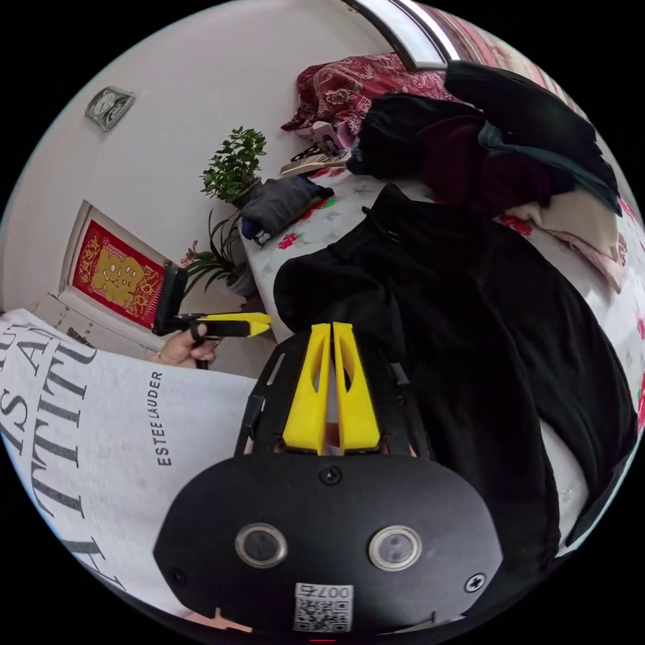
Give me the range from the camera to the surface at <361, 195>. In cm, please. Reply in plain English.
In camera coordinates, the surface at <361, 195> has a depth of 64.0 centimetres.
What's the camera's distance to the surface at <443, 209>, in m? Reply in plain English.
The camera sees the surface at <443, 209> at a depth of 0.367 metres.
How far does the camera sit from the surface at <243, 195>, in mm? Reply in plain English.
The depth of the surface at <243, 195> is 896 millimetres.
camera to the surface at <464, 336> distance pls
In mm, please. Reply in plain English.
From the lens, the surface at <464, 336> is about 285 millimetres away.
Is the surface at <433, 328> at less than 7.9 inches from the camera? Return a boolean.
false
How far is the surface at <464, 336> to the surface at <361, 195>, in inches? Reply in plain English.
The surface at <464, 336> and the surface at <361, 195> are 26.1 inches apart.
